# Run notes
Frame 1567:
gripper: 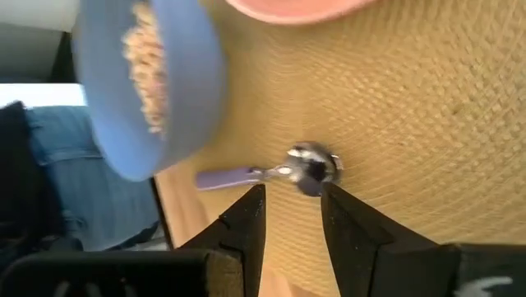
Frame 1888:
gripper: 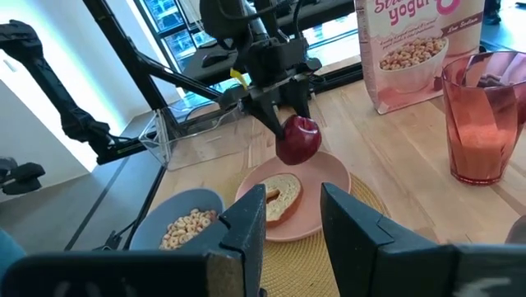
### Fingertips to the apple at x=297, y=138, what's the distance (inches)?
12.0 inches

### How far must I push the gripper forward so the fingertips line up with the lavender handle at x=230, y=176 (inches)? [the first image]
4.2 inches

